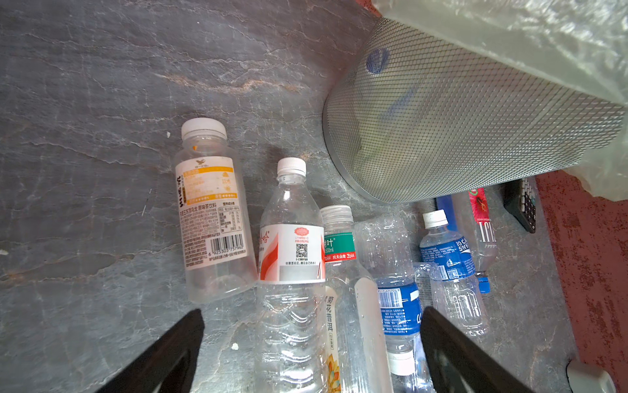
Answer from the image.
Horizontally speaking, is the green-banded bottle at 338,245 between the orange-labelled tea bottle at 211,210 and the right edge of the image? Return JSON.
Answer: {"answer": "yes"}
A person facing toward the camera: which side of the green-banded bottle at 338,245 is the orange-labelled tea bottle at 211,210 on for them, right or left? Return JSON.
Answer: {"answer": "right"}
